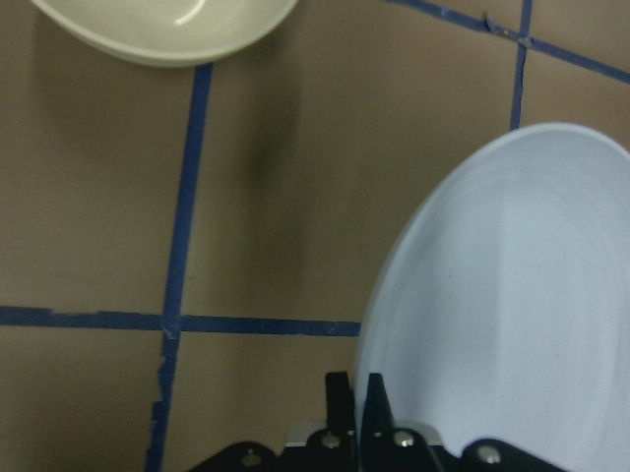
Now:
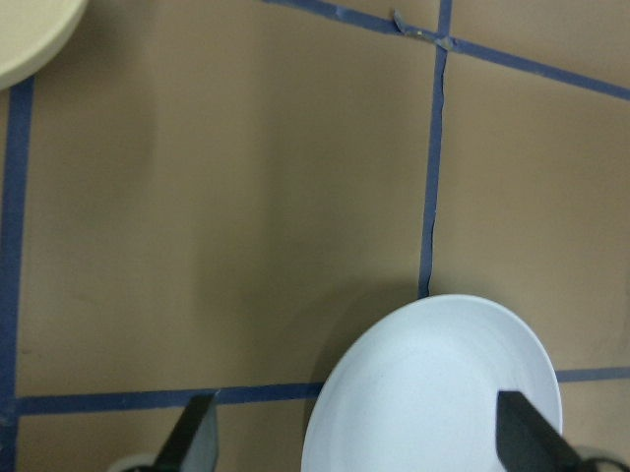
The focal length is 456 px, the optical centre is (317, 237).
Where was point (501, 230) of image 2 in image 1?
hidden
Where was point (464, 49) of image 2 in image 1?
[540, 47]
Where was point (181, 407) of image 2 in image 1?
[307, 335]
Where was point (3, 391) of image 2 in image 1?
[175, 309]
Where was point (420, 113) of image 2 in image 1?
[503, 101]
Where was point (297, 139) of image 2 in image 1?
[406, 117]
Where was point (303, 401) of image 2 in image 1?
hidden
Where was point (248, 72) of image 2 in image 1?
[370, 58]
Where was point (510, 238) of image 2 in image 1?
hidden
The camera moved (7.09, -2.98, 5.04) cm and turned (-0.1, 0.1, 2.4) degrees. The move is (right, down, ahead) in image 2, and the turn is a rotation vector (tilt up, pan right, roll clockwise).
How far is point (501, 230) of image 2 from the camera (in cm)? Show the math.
Match in image 1: hidden, so can't triangulate
Depth ≈ 33.7 cm
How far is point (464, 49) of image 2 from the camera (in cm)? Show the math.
Match in image 1: (540, 47)
Lens distortion: small
Without the rotation = (540, 47) rotated by (0.1, -0.1, -2.4) degrees = (531, 37)
Disparity in x = 531 - 464 = 67 px
Pixels from centre = 531 - 317 = 214 px
Depth = (focal length × move right - pixels from centre × move ahead) / disparity = (456 × 7.09 - 214 × 5.04) / 67 = (3233.04 - 1078.56) / 67 = 2154.48 / 67 = 32.2 cm
